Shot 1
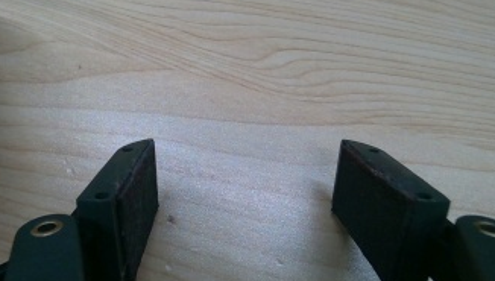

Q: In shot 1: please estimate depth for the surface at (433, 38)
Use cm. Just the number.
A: 15.4
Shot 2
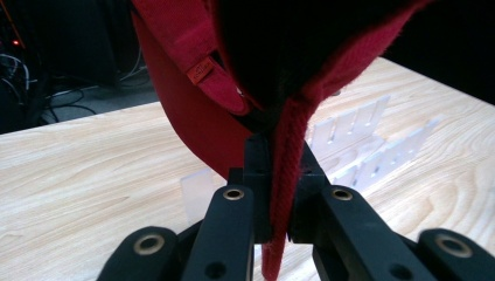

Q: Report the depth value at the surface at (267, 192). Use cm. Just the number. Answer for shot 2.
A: 8.2
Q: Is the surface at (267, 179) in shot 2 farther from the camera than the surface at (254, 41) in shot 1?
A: No.
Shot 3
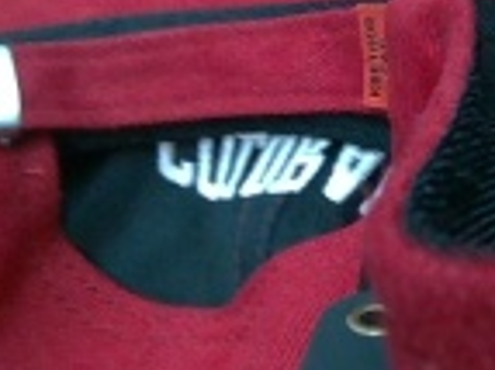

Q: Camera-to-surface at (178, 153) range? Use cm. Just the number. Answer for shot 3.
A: 18.3
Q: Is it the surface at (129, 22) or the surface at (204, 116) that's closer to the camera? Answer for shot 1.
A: surface at (204, 116)
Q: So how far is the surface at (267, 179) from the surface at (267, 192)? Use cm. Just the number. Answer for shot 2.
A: 0.4
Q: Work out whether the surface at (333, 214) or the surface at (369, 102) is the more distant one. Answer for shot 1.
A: surface at (369, 102)
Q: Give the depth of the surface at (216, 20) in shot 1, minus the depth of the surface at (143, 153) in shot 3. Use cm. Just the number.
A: -3.6
